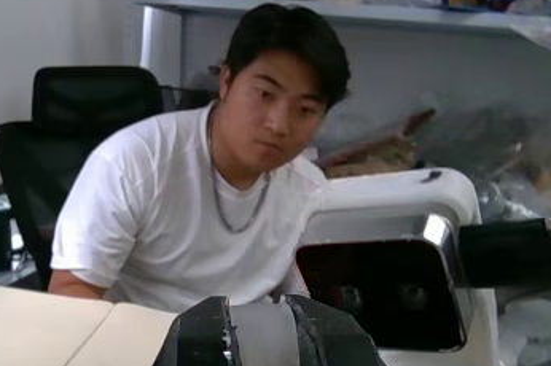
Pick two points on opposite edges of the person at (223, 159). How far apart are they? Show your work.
Actual size ≈ 40.3 cm
Edges: (108, 137), (326, 179)
Apparent size = sqrt((326 - 108)^2 + (179 - 137)^2) = 222 px
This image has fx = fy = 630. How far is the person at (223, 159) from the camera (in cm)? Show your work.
Distance = focal length * actual size / apparent size = 630 * 40.3 / 222 = 114.4 cm
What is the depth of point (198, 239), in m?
1.058
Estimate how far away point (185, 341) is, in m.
0.082
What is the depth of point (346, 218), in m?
0.169
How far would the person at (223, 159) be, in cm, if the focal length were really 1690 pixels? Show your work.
Distance = focal length * actual size / apparent size = 1690 * 40.3 / 222 = 306.8 cm
